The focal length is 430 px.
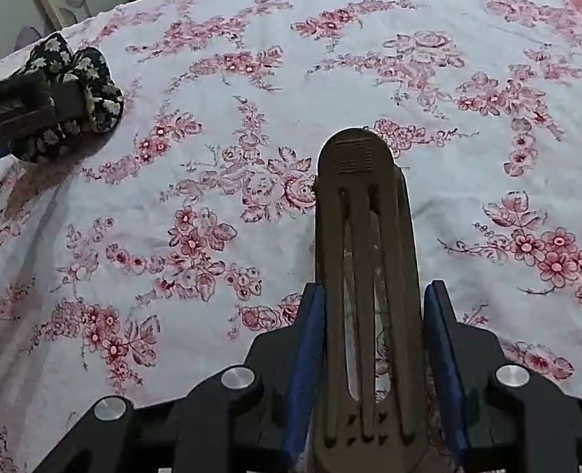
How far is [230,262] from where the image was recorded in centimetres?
15.4

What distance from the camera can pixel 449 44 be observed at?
19.0 centimetres

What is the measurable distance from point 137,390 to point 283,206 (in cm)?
8.6

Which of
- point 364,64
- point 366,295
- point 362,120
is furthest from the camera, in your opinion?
point 364,64

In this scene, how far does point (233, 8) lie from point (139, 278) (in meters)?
0.195

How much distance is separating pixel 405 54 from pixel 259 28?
94 millimetres

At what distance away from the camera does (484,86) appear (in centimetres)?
16.9

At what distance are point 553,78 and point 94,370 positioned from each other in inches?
9.03

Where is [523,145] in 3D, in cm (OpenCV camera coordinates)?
(8.9, -3.5, 14.7)

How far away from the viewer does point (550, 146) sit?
14.4cm

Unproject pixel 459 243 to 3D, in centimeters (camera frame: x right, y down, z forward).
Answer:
(5.5, 0.3, 13.4)

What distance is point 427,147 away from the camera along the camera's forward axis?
158 mm

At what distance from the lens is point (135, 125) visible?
21.4 centimetres

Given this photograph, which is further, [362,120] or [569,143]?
[362,120]

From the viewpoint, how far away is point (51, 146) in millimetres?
204

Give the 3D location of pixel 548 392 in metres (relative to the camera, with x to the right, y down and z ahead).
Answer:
(0.045, 0.030, 0.065)

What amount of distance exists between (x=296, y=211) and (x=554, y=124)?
11.1 centimetres

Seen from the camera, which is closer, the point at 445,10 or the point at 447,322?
the point at 447,322

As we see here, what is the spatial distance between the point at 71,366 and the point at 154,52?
19.9 cm

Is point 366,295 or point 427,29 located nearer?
point 366,295

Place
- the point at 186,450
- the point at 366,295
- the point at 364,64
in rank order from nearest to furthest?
the point at 186,450
the point at 366,295
the point at 364,64

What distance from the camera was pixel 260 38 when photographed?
23.0 cm

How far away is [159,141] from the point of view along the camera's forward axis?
0.202 meters
